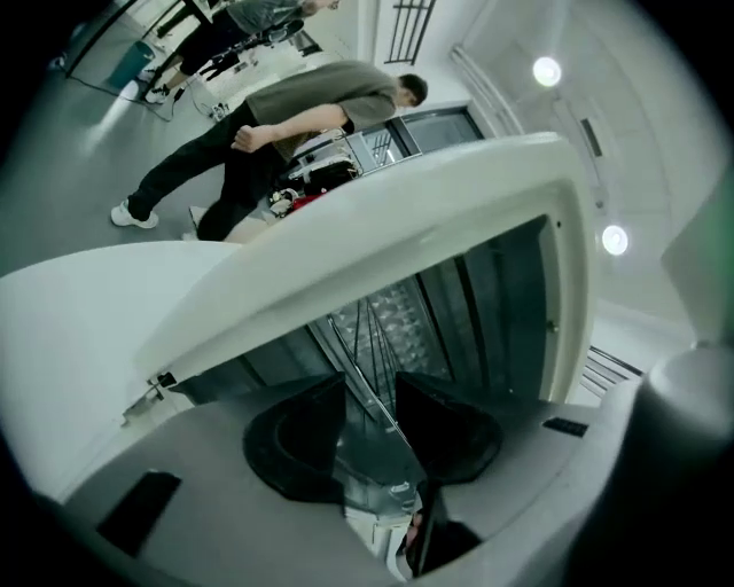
Seen from the camera, the point at (379, 141) lies at a depth of 2.56 m.
Looking at the point at (349, 161) and the point at (377, 145), the one further back is the point at (377, 145).
The point at (343, 174) is at a depth of 2.27 m.
The point at (290, 208) lies at a distance from the point at (349, 161) of about 1.14 m.
